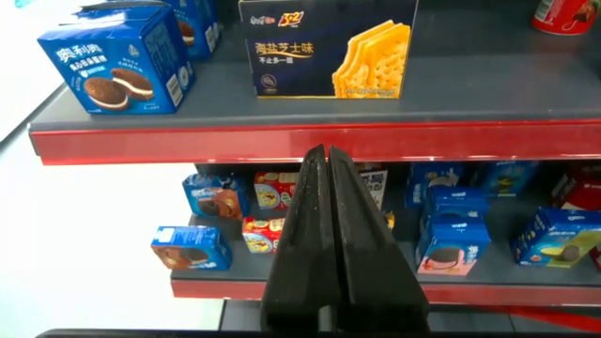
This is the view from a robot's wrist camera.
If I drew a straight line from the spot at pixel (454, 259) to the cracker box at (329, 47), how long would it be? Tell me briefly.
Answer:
Around 50.0 centimetres, point to point.
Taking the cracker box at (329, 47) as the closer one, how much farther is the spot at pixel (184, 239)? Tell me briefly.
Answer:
Something like 34.3 centimetres.
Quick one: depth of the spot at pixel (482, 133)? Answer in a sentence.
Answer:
Its depth is about 23.1 centimetres.
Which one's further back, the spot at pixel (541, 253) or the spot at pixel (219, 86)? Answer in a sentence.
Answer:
The spot at pixel (541, 253) lies farther out.
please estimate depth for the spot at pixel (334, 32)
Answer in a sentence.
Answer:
The camera is 21.9 centimetres from the spot at pixel (334, 32).
